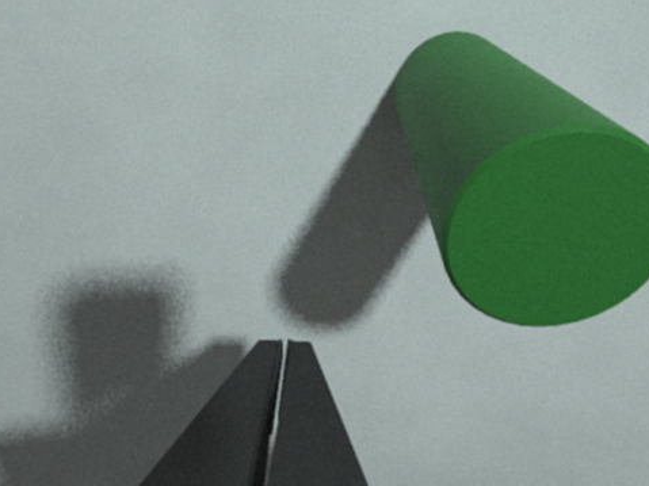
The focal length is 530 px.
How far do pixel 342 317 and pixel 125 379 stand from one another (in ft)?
0.303

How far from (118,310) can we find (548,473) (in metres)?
0.186

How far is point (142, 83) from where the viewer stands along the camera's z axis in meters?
0.152

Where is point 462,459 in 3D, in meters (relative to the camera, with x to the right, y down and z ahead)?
(0.057, 0.090, 0.222)

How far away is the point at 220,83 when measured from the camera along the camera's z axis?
0.151m

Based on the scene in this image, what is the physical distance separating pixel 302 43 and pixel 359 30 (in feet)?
0.052

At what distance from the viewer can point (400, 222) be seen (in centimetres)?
17.0

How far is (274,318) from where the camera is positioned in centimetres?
19.1

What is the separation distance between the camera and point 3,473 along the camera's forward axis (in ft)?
0.790

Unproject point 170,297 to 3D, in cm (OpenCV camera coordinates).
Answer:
(-5.6, 1.9, 18.8)

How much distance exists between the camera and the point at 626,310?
183 mm

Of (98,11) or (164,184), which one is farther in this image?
(164,184)

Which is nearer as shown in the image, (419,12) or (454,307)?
(419,12)

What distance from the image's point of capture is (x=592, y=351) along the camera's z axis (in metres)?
0.192

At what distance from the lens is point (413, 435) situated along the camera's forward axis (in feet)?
0.711

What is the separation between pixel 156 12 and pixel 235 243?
0.073 metres
